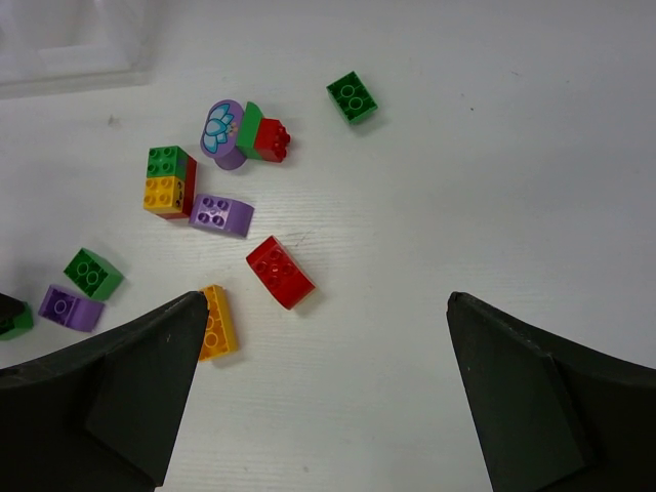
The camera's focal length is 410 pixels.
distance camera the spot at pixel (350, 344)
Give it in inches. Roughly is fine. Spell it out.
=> fourteen inches
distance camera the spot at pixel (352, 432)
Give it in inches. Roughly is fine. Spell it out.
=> thirteen inches
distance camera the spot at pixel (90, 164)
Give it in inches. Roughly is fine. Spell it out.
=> eighteen inches
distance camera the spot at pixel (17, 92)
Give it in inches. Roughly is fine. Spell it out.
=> twenty inches
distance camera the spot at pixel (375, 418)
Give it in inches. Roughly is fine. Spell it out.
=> thirteen inches
